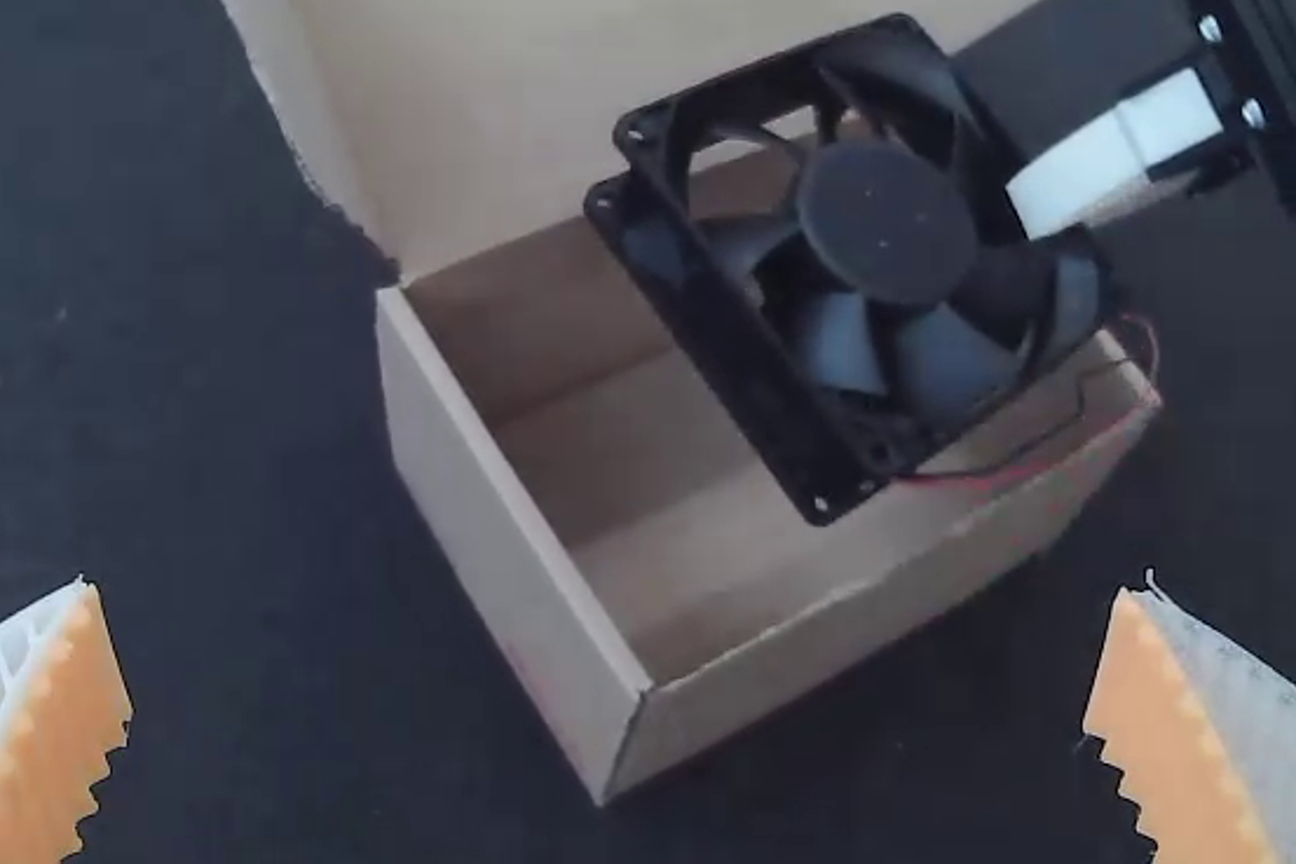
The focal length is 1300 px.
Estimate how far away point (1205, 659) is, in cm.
10.8
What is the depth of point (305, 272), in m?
0.437
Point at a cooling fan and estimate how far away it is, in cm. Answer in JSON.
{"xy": [875, 303], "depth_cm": 26.5}
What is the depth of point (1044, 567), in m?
0.407
